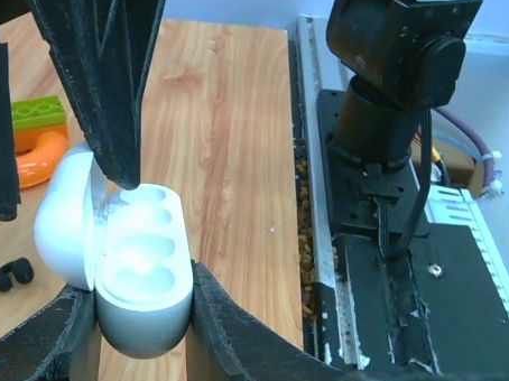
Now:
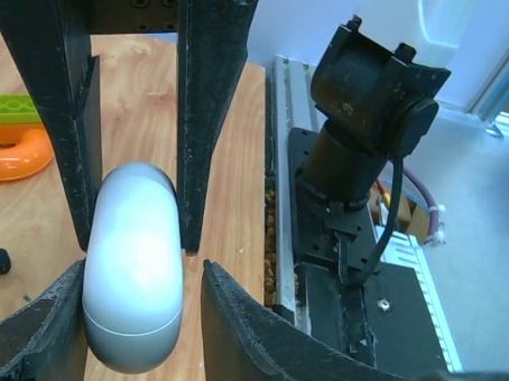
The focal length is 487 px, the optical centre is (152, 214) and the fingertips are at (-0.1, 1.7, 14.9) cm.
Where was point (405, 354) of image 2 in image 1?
[463, 322]
